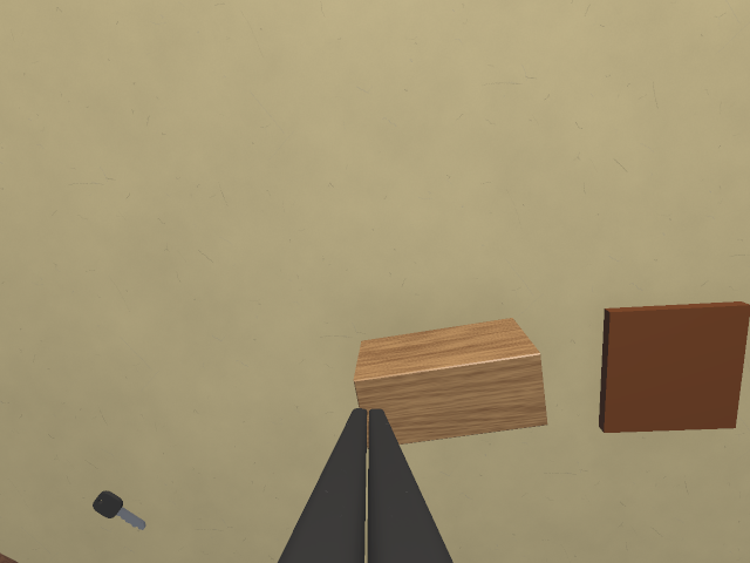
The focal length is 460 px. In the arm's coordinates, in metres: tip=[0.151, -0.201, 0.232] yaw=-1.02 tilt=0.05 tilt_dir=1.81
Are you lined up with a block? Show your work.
Block: at (452, 381)
Where the gripper would land: (381, 301)
Error right in the image: about 0.040 m
Error up in the image: about -0.026 m
Image right, in the arm's axes = (cos(yaw), sin(yaw)) = (cos(-1.02), sin(-1.02)) = (0.523, -0.852)
Image up, in the arm's axes = (-sin(yaw), cos(yaw)) = (0.852, 0.523)
Move = error right * image right + error up * image up = 0.040 * (0.523, -0.852) + (-0.026) * (0.852, 0.523) = (-0.001, -0.048) m
Target = tip + move = (0.151, -0.201) + (-0.001, -0.048) = (0.150, -0.249) m
Length of the move = sqrt((-0.001)^2 + (-0.048)^2) = 0.048 m
Lined up (within 0.02 m)? 0.048 >= 0.02, so no
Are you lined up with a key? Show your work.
Key: at (116, 508)
Where the gripper would land: (381, 301)
Error right in the image: about -0.196 m
Error up in the image: about -0.167 m
Image right, in the arm's axes = (cos(yaw), sin(yaw)) = (cos(-1.02), sin(-1.02)) = (0.523, -0.852)
Image up, in the arm's axes = (-sin(yaw), cos(yaw)) = (0.852, 0.523)
Move = error right * image right + error up * image up = -0.196 * (0.523, -0.852) + (-0.167) * (0.852, 0.523) = (-0.245, 0.080) m
Target = tip + move = (0.151, -0.201) + (-0.245, 0.080) = (-0.094, -0.121) m
Length of the move = sqrt((-0.245)^2 + 0.080^2) = 0.258 m
Lined up (within 0.02 m)? 0.258 >= 0.02, so no
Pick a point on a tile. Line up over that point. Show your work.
Tile: at (673, 366)
Where the gripper would land: (381, 301)
Error right in the image: about 0.188 m
Error up in the image: about -0.034 m
Image right, in the arm's axes = (cos(yaw), sin(yaw)) = (cos(-1.02), sin(-1.02)) = (0.523, -0.852)
Image up, in the arm's axes = (-sin(yaw), cos(yaw)) = (0.852, 0.523)
Move = error right * image right + error up * image up = 0.188 * (0.523, -0.852) + (-0.034) * (0.852, 0.523) = (0.069, -0.178) m
Target = tip + move = (0.151, -0.201) + (0.069, -0.178) = (0.220, -0.379) m
Length of the move = sqrt(0.069^2 + (-0.178)^2) = 0.191 m
Lined up before the move (within 0.02 m)? 0.191 >= 0.02, so no
